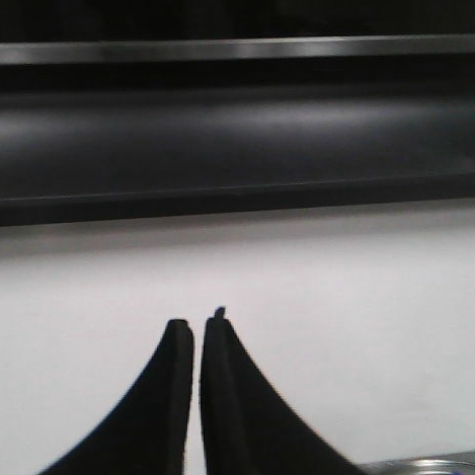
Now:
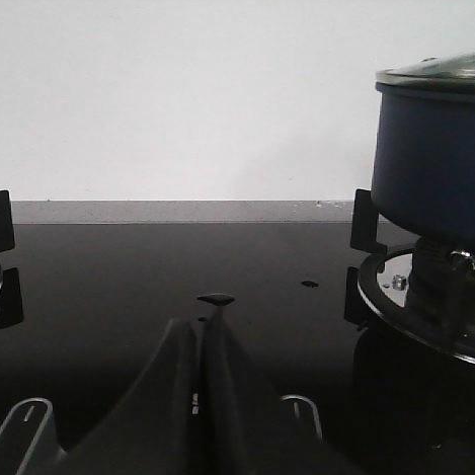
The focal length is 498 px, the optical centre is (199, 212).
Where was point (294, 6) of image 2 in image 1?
[228, 287]
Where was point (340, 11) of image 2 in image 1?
[278, 289]
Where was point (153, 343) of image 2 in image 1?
out of view
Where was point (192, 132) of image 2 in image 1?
hidden
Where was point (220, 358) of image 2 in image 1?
on the gripper
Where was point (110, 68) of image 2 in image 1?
[27, 364]
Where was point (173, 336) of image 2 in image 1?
on the gripper
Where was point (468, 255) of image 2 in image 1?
out of view
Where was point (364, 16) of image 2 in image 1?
[303, 292]
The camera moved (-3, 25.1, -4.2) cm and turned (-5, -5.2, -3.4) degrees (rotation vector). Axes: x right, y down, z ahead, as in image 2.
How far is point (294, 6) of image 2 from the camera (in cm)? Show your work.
Same point in image 1: (228, 287)
Lens distortion: small
Without the rotation = (228, 287) rotated by (5, 5.2, 3.4) degrees = (270, 246)
Parallax in y = 246 - 6 = 240 px
Pixels from centre = 246 - 212 = 34 px
Depth = (focal length * move down - pixels from centre * move ahead) / parallax = (498 * 25.1 - 34 * (-4.2)) / 240 = (12499.8 - (-142.8)) / 240 = 12642.6 / 240 = 52.7 cm
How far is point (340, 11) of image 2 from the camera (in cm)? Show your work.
Same point in image 1: (278, 289)
Lens distortion: small
Without the rotation = (278, 289) rotated by (5, 5.2, 3.4) degrees = (321, 252)
Parallax in y = 252 - 11 = 241 px
Pixels from centre = 252 - 212 = 40 px
Depth = (focal length * move down - pixels from centre * move ahead) / parallax = (498 * 25.1 - 40 * (-4.2)) / 241 = (12499.8 - (-168)) / 241 = 12667.8 / 241 = 52.6 cm
